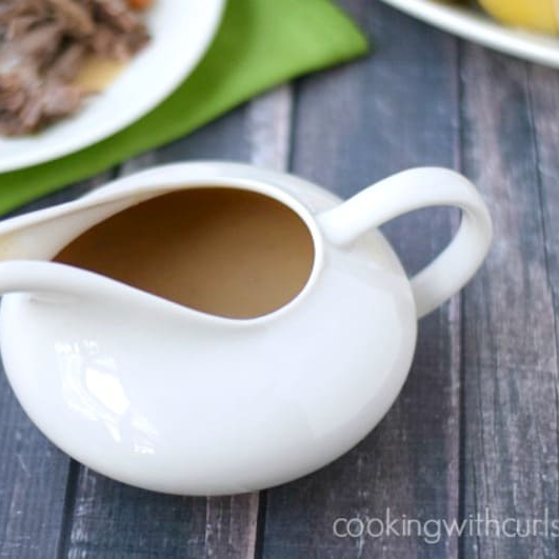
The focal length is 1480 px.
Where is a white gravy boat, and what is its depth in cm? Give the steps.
Position in the image: (214, 364)
Endpoints: (7, 364), (471, 276)
Size in pixels = √((471 - 7)² + (364 - 276)²) = 472 px
Real size ≈ 16.5 cm
Depth = focal length · real size / size in pixels = 1480 · 16.5 / 472 = 51.7 cm
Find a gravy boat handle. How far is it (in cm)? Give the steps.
Position in the image: (413, 199)
Endpoints: (350, 199), (486, 252)
Size in pixels = √((486 - 350)² + (252 - 199)²) = 146 px
Real size ≈ 5.2 cm
Depth = focal length · real size / size in pixels = 1480 · 5.2 / 146 = 52.7 cm
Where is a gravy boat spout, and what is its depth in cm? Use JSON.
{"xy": [39, 244], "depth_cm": 50.9}
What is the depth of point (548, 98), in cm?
70.6
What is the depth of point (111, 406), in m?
0.516
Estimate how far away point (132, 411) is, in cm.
51.3
